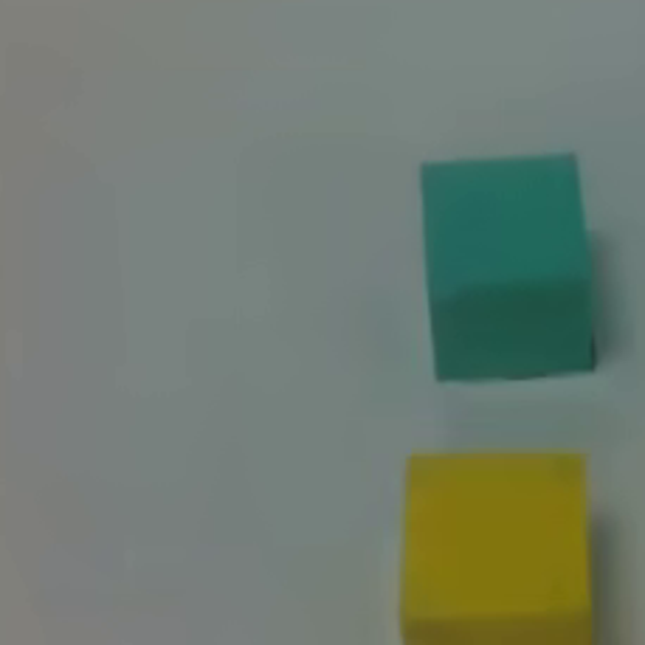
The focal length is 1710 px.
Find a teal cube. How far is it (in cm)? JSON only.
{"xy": [505, 263], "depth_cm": 41.4}
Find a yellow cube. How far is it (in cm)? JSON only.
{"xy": [497, 567], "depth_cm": 36.3}
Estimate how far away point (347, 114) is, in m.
0.500
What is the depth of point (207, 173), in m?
0.485
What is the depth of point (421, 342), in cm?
44.8
